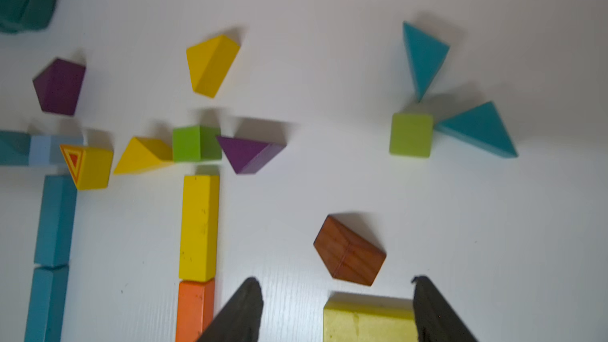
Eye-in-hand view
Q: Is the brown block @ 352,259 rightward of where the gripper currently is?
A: Yes.
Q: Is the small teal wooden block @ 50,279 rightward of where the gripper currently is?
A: No.
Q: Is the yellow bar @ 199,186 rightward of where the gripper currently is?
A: No.
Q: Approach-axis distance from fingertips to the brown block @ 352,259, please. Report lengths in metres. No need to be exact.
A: 0.08 metres.
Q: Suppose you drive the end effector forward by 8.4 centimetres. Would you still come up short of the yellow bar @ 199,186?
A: Yes.
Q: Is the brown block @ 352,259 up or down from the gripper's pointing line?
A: Down.
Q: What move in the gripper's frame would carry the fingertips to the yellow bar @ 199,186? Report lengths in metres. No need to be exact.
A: Left: 0.13 metres, down: 0.06 metres and forward: 0.15 metres.
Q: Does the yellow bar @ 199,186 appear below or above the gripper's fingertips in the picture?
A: Above.
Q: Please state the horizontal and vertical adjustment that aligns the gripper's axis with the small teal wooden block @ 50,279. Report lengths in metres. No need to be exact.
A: Left: 0.30 metres and down: 0.16 metres.
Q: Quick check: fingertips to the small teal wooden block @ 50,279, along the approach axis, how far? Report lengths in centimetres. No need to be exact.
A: 13 centimetres.
